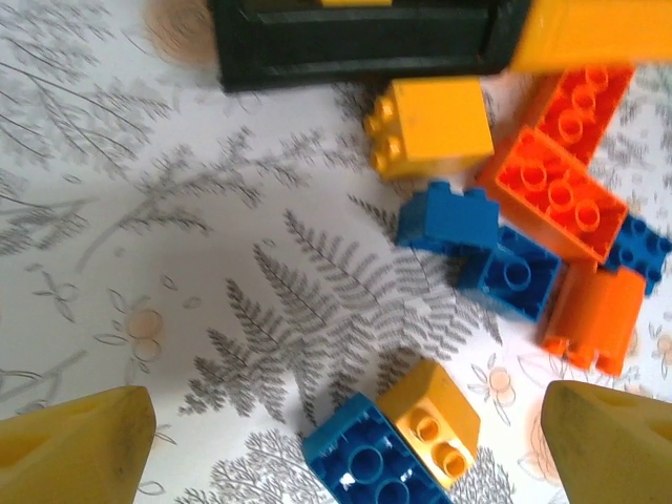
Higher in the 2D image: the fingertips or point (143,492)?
The fingertips
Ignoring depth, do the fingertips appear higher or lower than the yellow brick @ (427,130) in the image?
Lower
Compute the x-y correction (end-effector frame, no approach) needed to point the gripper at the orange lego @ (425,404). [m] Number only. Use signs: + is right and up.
0.029, -0.043
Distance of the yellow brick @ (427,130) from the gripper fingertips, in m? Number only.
0.110
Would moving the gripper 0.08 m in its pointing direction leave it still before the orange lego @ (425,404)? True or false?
False
